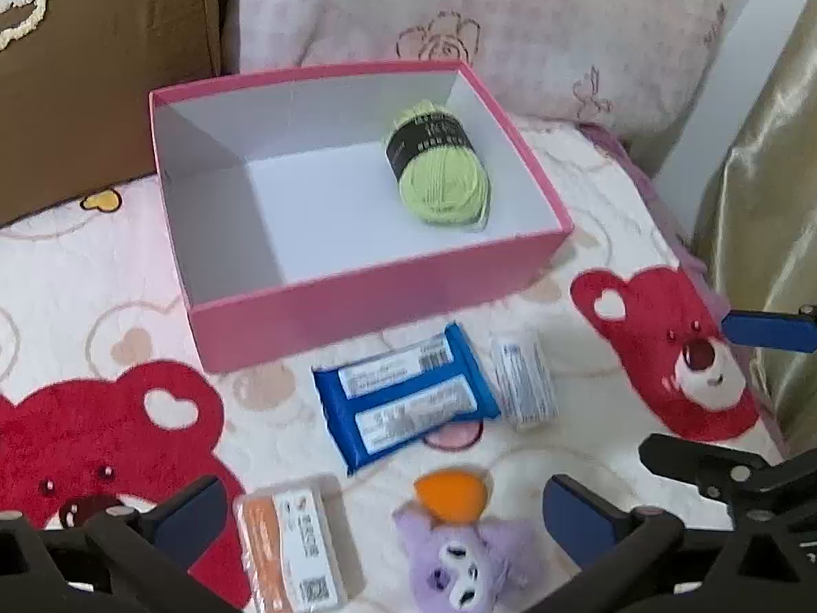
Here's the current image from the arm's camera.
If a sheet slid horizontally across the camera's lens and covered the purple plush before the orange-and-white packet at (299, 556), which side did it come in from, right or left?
Right
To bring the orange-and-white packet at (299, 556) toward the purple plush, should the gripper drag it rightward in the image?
Yes
